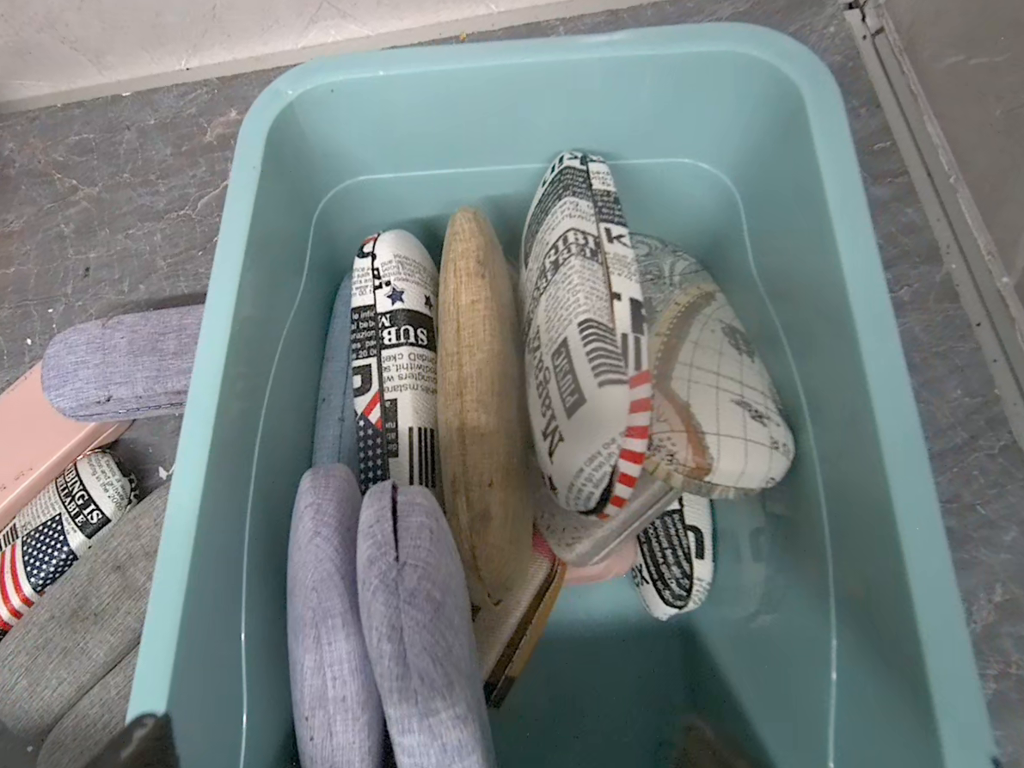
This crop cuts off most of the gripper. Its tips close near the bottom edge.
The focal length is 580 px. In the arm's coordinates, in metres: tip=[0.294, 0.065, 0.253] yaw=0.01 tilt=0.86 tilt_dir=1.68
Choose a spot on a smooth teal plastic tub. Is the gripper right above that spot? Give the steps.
Smooth teal plastic tub: at (820, 658)
Where the gripper would land: (468, 709)
Gap right in the image ≈ 0.114 m
Gap up in the image ≈ 0.014 m
Image right, in the arm's axes = (cos(yaw), sin(yaw)) = (cos(0.01), sin(0.01)) = (1.000, 0.010)
Image up, in the arm's axes = (-sin(yaw), cos(yaw)) = (-0.010, 1.000)
Move = gap right · image right + gap up · image up = 0.114 · (1.000, 0.010) + 0.014 · (-0.010, 1.000) = (0.114, 0.015) m
Target = tip + move = (0.294, 0.065) + (0.114, 0.015) = (0.408, 0.080) m
Distance to move = √(0.114² + 0.015²) = 0.115 m
Lined up (within 0.02 m)? 0.115 ≥ 0.02, so no
